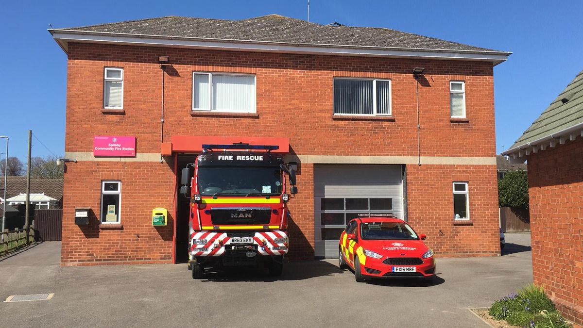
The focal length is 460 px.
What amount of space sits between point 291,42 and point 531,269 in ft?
32.1

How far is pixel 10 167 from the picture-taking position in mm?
78125

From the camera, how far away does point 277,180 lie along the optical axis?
36.1 ft

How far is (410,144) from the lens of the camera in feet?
51.2

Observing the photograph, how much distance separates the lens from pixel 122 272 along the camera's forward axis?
12.4 meters

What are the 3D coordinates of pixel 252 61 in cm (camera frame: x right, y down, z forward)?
(-128, -334, 1504)

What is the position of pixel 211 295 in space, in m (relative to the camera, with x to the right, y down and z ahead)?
(-1.63, 2.66, 9.30)

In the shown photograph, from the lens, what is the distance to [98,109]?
1410 centimetres

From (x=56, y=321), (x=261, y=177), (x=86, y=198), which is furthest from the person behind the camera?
(x=86, y=198)

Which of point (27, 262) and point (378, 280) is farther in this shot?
point (27, 262)

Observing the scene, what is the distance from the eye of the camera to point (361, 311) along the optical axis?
788cm

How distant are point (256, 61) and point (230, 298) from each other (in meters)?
8.51

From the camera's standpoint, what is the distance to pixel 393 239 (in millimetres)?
11039

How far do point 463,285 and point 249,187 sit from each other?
5.33m

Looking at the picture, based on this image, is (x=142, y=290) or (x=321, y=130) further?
(x=321, y=130)

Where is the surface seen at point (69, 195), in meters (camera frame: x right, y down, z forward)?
(-6.58, 0.93, 13.65)

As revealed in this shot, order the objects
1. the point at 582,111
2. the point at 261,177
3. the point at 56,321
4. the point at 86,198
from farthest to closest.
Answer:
the point at 86,198 > the point at 261,177 > the point at 56,321 > the point at 582,111

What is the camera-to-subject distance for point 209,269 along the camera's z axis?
12.2m

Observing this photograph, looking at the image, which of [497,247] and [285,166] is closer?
[285,166]

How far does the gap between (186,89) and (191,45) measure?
1372mm

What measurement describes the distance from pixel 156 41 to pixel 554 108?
37.0 feet

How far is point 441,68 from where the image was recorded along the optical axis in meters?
16.0

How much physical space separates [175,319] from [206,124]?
8.13 metres
